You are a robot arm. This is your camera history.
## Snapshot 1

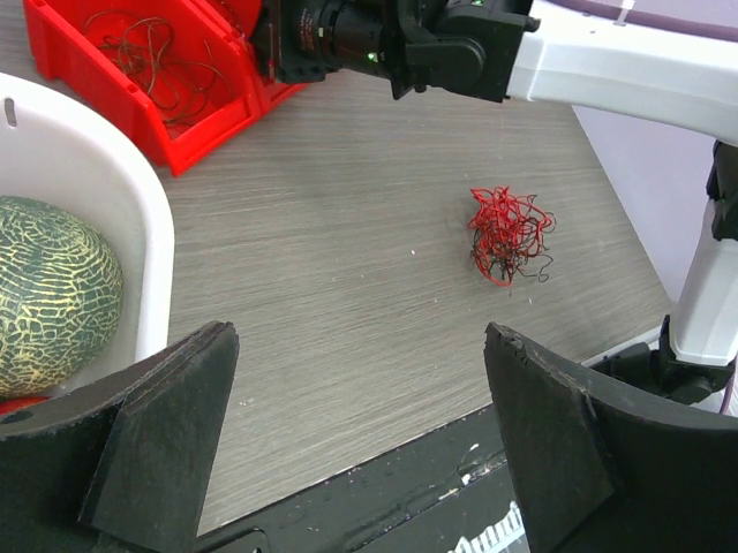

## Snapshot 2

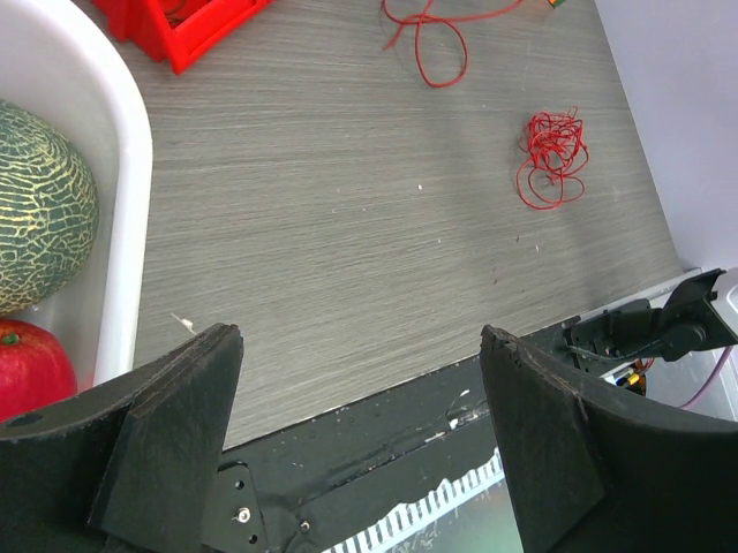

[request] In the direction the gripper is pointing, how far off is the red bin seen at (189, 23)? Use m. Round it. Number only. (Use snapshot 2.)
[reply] 0.29
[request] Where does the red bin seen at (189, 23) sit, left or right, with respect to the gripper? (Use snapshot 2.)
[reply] left
